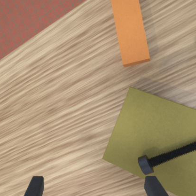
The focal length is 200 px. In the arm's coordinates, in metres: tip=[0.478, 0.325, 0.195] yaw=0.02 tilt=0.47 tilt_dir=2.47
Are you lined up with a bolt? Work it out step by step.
Bolt: at (162, 158)
Spot straight below the gripper: (120, 148)
Error right in the picture ~ 0.044 m
Error up in the picture ~ -0.003 m
Picture right, in the arm's axes = (cos(yaw), sin(yaw)) = (cos(0.02), sin(0.02)) = (1.000, 0.020)
Picture up, in the arm's axes = (-sin(yaw), cos(yaw)) = (-0.020, 1.000)
Move = error right * picture right + error up * picture up = 0.044 * (1.000, 0.020) + (-0.003) * (-0.020, 1.000) = (0.044, -0.002) m
Goal = tip + move = (0.478, 0.325) + (0.044, -0.002) = (0.522, 0.323) m
Length of the move = sqrt(0.044**2 + (-0.002)**2) = 0.044 m
Lined up (within 0.02 m)? 0.044 >= 0.02, so no
